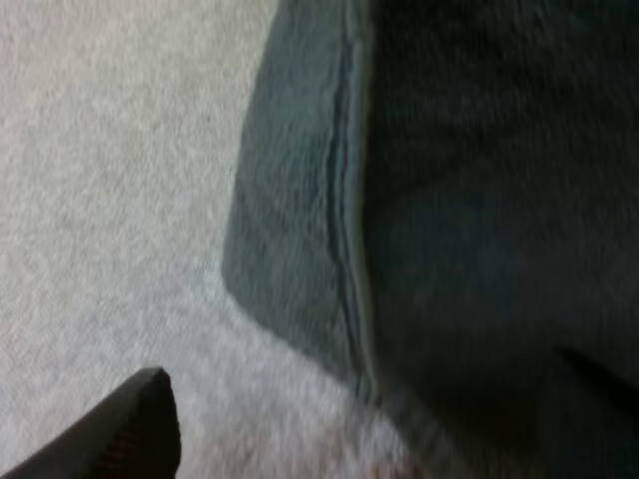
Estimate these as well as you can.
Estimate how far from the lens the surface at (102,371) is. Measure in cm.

~26.4cm.

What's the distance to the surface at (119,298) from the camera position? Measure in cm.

~27.2cm.

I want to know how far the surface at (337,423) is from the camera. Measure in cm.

~23.4cm.

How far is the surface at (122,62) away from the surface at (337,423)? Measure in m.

~0.209m.

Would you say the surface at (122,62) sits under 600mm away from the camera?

Yep.

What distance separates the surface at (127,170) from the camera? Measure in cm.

~29.1cm.

